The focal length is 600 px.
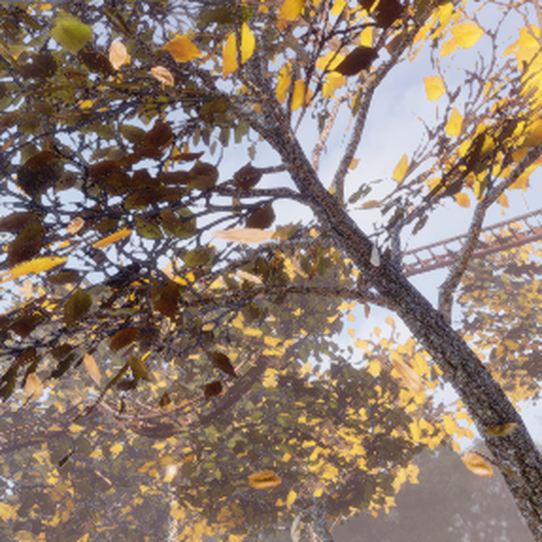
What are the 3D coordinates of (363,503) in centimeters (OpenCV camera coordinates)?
(447, 1175, 3148)

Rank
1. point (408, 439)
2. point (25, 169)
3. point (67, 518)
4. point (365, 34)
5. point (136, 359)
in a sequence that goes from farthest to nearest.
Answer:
1. point (67, 518)
2. point (408, 439)
3. point (365, 34)
4. point (136, 359)
5. point (25, 169)

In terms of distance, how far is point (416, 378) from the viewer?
6.16m

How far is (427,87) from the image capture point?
9742mm

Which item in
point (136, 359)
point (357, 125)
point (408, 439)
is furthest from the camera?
point (408, 439)

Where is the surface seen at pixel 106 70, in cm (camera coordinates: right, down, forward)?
(-175, -211, 617)

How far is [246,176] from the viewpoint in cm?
544

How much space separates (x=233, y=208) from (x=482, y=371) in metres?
3.07

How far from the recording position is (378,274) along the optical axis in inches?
275

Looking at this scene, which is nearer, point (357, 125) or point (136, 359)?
point (136, 359)

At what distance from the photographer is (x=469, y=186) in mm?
9970

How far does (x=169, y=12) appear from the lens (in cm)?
1104

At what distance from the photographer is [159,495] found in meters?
52.8

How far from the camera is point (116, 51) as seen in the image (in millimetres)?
5066

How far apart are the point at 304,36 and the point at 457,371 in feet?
12.2

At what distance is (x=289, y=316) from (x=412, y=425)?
8.09 metres

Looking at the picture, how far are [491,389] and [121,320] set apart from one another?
392 cm

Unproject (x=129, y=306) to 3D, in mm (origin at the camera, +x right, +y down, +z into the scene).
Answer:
(-1863, 460, 7649)

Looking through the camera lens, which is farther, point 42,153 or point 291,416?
point 291,416

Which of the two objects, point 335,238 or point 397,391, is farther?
point 397,391

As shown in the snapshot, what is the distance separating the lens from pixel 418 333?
6.78m

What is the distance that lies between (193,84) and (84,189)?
279 inches

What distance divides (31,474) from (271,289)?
43576mm
